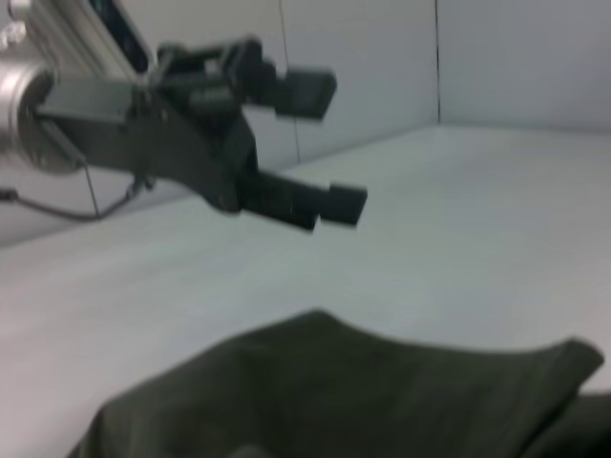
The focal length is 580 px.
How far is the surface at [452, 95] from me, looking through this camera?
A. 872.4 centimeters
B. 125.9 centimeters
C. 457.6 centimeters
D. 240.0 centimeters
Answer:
B.
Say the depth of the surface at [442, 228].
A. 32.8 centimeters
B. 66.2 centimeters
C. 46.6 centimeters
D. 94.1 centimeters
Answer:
B.
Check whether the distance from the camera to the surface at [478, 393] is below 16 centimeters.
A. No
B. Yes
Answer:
A.
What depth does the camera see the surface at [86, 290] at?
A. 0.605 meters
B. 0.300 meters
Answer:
A.
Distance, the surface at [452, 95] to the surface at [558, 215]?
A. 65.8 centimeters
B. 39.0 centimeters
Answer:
A.
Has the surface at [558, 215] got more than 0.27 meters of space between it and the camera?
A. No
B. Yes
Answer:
B.
